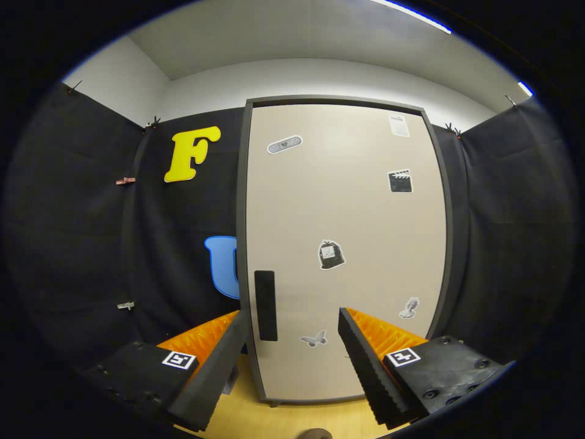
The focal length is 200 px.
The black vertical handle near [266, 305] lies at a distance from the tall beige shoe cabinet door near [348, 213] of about 21.4 cm.
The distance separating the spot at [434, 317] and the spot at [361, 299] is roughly 17.1 cm.
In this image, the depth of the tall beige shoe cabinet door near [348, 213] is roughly 29.4 cm.
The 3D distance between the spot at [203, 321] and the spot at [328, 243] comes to 76.6 cm.
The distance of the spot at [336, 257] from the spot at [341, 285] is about 5.3 cm.
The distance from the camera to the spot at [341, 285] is 28.8 cm.
